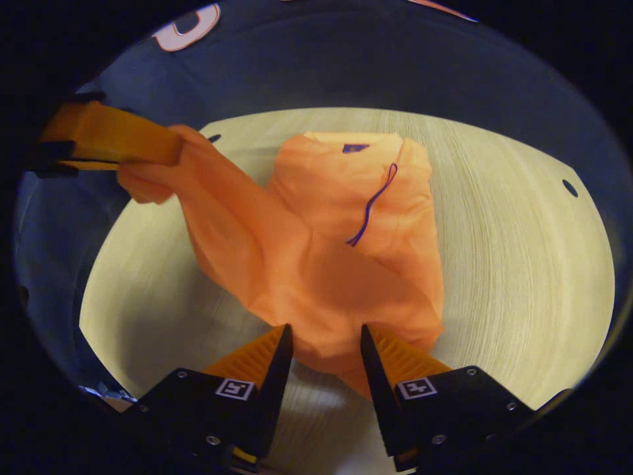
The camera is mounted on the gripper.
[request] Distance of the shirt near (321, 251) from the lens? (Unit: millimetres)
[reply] Around 173 millimetres.
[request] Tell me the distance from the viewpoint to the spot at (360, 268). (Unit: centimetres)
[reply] The depth is 16.4 centimetres.
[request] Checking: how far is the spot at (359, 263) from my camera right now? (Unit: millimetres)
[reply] 167 millimetres or so.
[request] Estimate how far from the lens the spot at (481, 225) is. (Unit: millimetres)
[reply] It's roughly 198 millimetres from the lens.
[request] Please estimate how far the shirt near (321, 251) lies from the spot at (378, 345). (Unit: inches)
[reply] Just about 3.8 inches.
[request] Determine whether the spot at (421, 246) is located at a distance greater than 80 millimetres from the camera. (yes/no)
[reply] Yes
